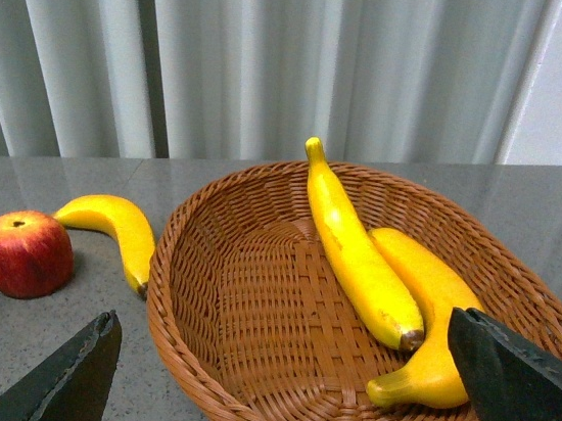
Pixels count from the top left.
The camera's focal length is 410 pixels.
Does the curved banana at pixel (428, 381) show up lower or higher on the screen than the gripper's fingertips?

Lower.

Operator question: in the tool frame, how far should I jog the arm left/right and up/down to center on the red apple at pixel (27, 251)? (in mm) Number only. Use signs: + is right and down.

(-179, 109)

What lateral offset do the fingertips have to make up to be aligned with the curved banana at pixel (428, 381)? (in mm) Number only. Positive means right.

97

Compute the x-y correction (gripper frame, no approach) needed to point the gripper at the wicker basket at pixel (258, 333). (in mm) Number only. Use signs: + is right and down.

(5, 147)

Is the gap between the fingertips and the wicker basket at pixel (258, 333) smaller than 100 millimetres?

No.

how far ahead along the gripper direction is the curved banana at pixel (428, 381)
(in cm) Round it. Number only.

8

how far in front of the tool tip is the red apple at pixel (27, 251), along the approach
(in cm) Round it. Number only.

19

